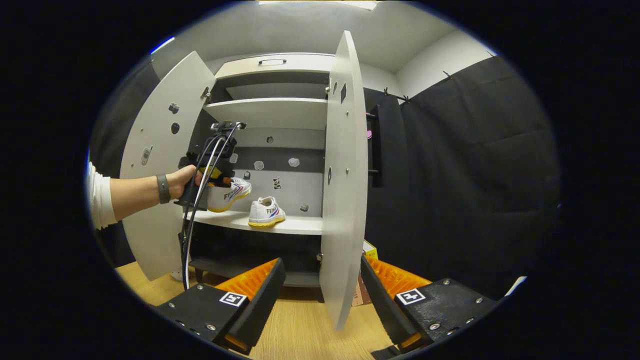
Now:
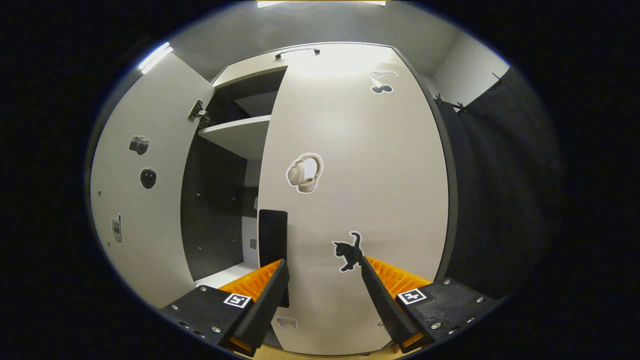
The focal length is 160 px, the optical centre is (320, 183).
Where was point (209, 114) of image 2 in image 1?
[211, 96]
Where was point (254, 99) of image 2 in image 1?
[239, 88]
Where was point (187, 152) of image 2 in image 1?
[197, 117]
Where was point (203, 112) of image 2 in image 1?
[208, 94]
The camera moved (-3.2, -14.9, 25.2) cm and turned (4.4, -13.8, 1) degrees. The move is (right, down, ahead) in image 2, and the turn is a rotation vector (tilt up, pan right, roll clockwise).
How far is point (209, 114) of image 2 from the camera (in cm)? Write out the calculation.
Match in image 1: (211, 96)
Lens distortion: too large to triangulate
Depth by eye ≈ 31.1 cm
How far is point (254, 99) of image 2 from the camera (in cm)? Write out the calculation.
Match in image 1: (239, 88)
Lens distortion: too large to triangulate
Depth by eye ≈ 40.5 cm
